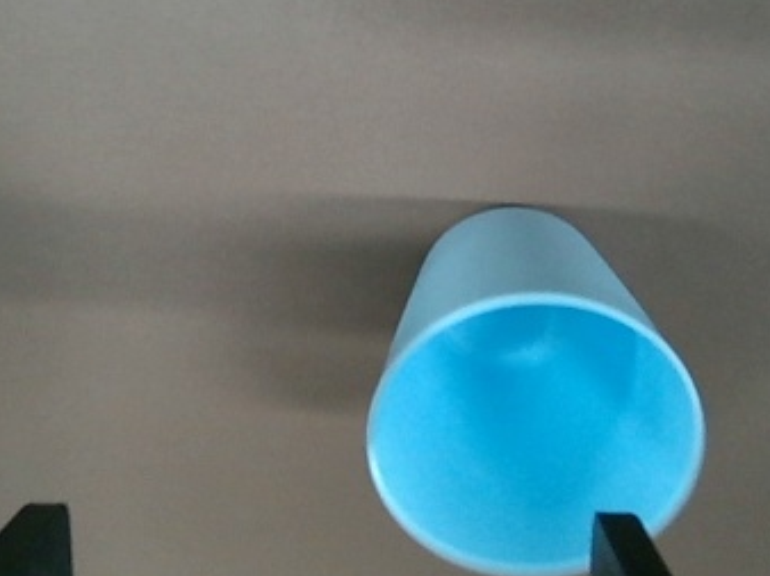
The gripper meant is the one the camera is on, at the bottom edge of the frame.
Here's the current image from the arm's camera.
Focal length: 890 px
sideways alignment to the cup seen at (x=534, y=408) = 5.4 centimeters to the right
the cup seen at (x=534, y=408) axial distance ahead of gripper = 9.9 centimeters
